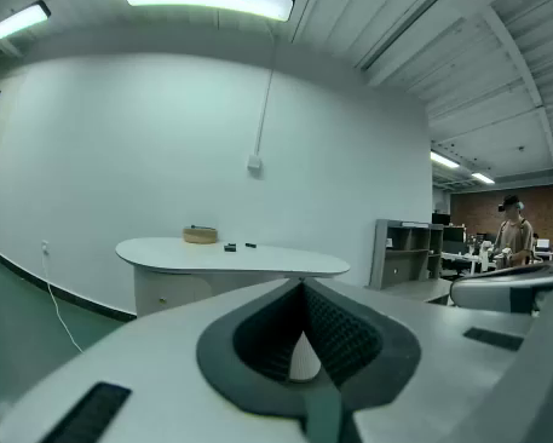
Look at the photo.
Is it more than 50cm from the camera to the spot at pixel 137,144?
yes
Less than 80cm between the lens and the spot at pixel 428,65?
no
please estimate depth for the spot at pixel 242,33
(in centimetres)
121cm
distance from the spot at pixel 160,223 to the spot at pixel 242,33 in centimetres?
186cm
